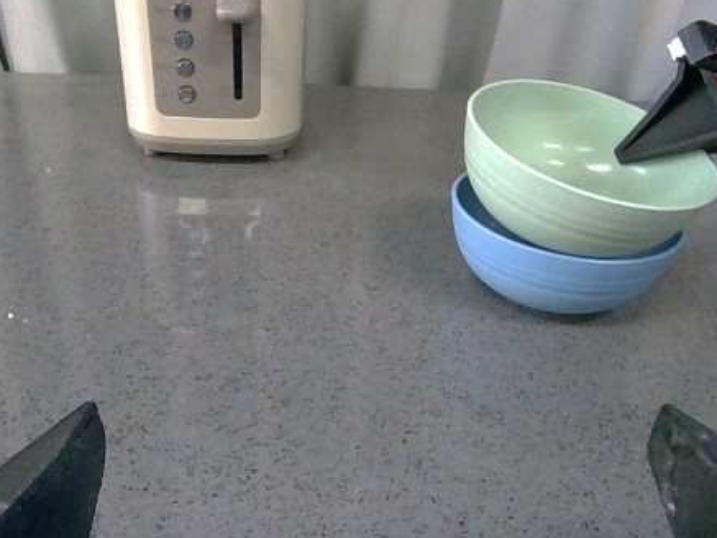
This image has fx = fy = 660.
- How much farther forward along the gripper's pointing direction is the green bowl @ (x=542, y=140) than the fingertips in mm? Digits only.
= 338
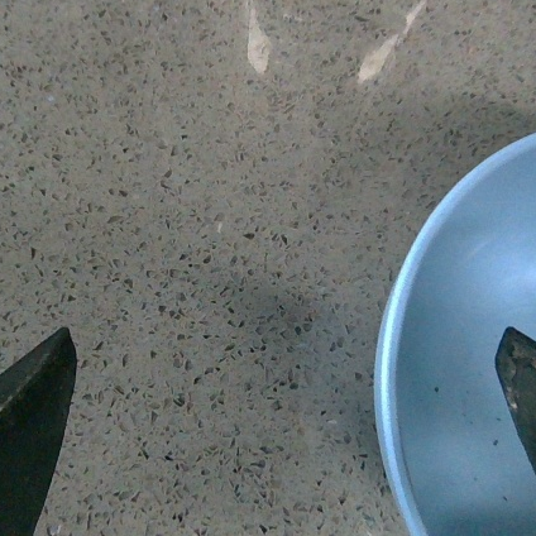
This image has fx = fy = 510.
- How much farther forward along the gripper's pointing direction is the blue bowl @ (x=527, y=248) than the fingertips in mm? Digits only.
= 55
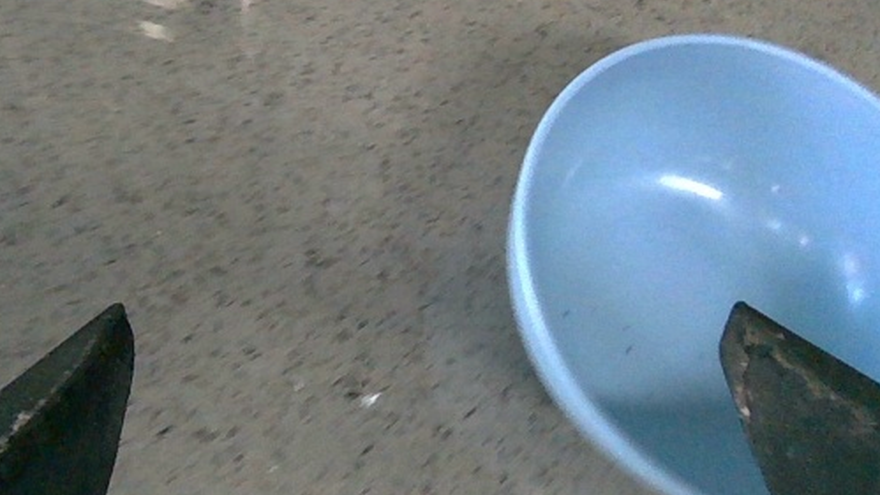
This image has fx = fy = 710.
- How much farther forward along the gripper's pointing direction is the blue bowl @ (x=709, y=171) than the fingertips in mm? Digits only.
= 124
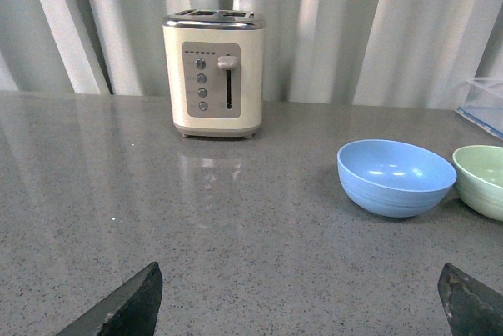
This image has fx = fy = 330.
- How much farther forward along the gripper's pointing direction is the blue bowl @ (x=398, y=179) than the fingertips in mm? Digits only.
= 314
